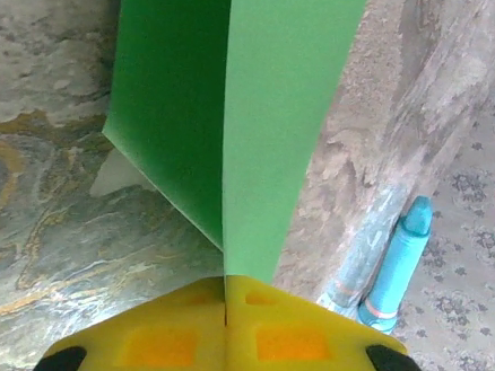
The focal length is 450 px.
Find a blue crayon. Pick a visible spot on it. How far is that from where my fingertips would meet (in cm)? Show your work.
Where the fingertips would meet: at (223, 301), depth ≈ 9.3 cm
Blue crayon: at (397, 258), depth ≈ 46.8 cm
Ahead = object depth − fingertip depth = 46.8 − 9.3 = 37.5 cm
Right of the fingertips ≈ 19.0 cm
Down from the fingertips ≈ 9.7 cm
Total distance = √(ahead² + right² + down²) = √(37.5² + 19.0² + 9.7²) = 43.1 cm
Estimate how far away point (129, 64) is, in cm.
8.0
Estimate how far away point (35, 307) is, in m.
0.097
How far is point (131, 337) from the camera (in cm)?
6.8
